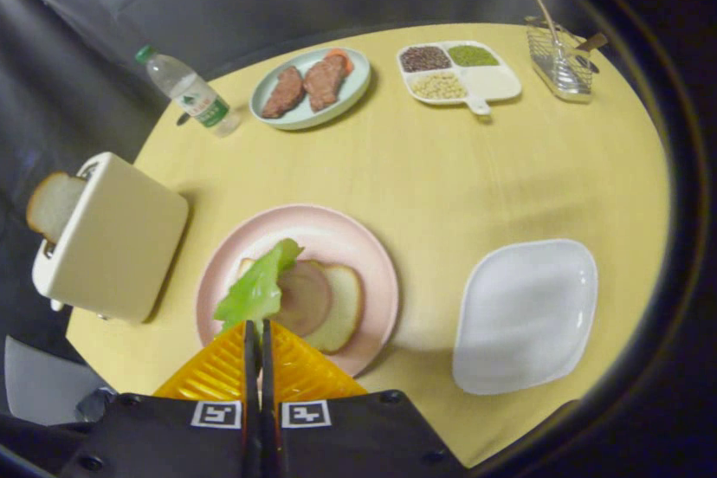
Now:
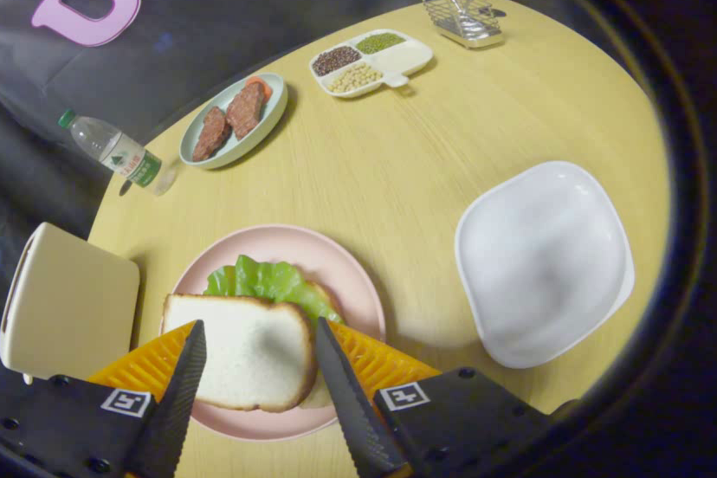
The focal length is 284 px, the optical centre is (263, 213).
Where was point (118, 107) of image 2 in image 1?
[190, 41]
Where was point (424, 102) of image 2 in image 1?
[496, 135]
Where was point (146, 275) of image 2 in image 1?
[195, 212]
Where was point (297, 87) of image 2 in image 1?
[380, 73]
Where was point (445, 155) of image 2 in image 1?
[494, 193]
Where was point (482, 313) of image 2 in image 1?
[463, 337]
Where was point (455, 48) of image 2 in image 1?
[543, 90]
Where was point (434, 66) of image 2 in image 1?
[517, 101]
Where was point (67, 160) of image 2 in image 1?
[127, 82]
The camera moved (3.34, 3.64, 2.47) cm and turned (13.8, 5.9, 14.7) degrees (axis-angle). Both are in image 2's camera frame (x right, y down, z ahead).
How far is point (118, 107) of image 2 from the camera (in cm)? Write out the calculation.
Same point in image 1: (190, 41)
Lens distortion: too large to triangulate
Depth ≈ 68.7 cm
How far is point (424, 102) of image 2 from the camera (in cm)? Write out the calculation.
Same point in image 1: (496, 135)
Lens distortion: too large to triangulate
Depth ≈ 25.0 cm
